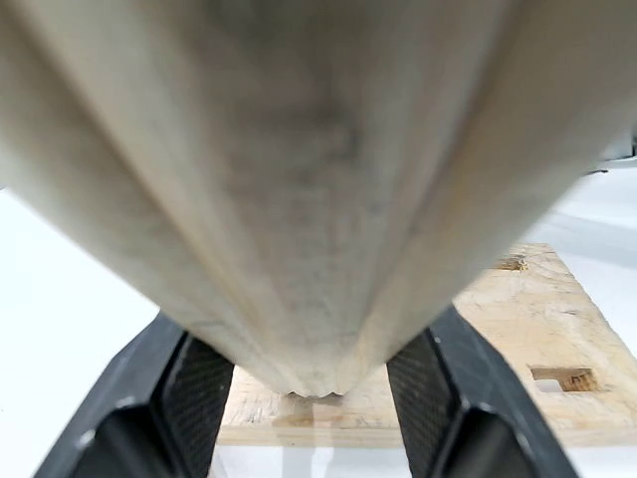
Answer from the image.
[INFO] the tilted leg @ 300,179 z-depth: 4.0 cm.
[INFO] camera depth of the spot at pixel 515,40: 3.1 cm.
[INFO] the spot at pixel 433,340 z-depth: 6.1 cm.
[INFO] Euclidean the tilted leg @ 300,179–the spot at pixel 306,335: 3.7 cm.
